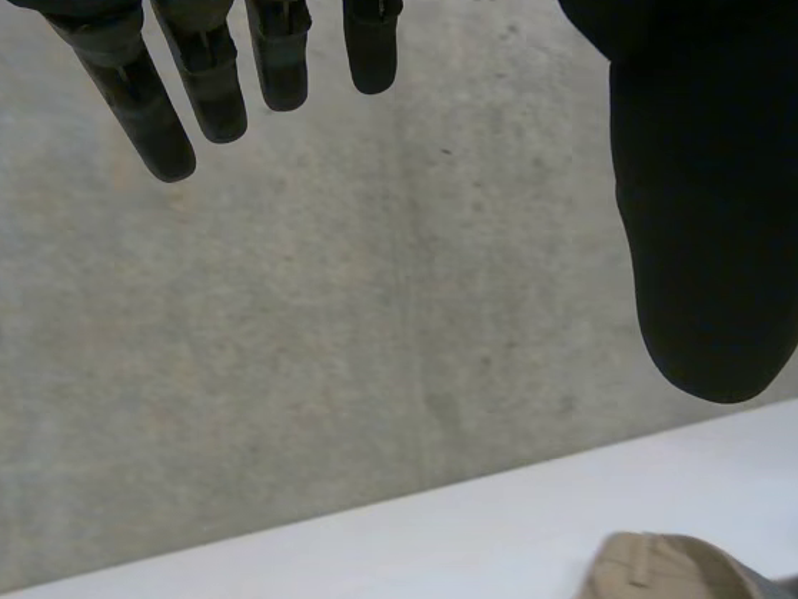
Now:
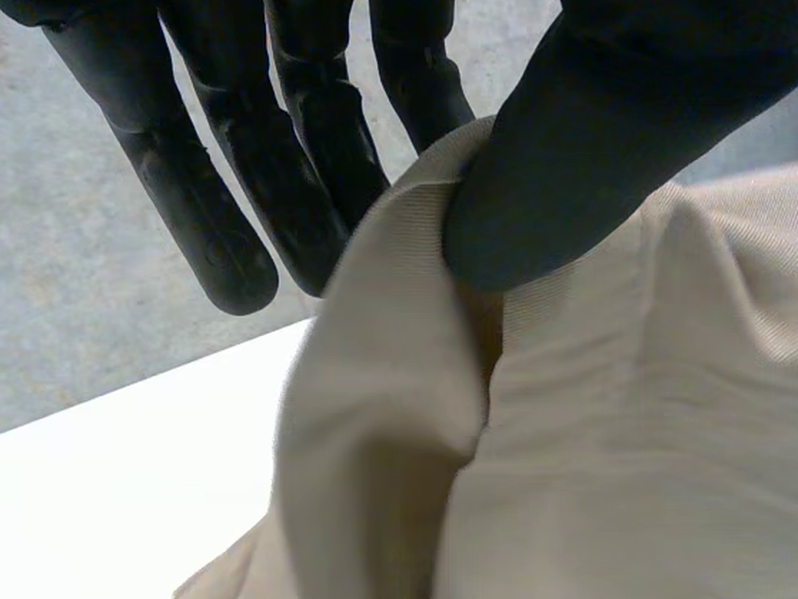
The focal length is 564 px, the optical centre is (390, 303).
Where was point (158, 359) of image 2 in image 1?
[257, 514]
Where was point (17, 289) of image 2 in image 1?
[136, 419]
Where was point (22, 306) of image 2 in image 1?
[136, 437]
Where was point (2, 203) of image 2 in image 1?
[144, 330]
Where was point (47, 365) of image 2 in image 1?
[145, 504]
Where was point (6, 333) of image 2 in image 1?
[113, 464]
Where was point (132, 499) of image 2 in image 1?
out of view
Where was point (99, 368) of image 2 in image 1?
[195, 515]
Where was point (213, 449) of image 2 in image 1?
out of view
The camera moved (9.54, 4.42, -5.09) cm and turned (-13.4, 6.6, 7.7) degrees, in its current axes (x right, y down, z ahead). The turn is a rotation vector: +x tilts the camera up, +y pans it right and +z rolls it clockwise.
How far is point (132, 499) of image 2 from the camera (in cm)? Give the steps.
Match in image 1: out of view, so can't triangulate
Estimated depth ≈ 47.4 cm
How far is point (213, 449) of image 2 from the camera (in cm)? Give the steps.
Match in image 1: out of view, so can't triangulate
Estimated depth ≈ 52.3 cm
